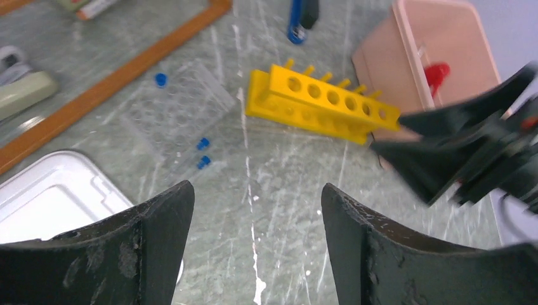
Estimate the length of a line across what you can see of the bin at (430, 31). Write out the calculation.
Physical span: about 23.3 cm
Edge pixels: (357, 74), (484, 32)
Span in the image = sqrt((484 - 357)^2 + (74 - 32)^2) = 134 px
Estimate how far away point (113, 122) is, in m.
0.357
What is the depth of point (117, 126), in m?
0.359
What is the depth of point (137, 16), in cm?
39.8
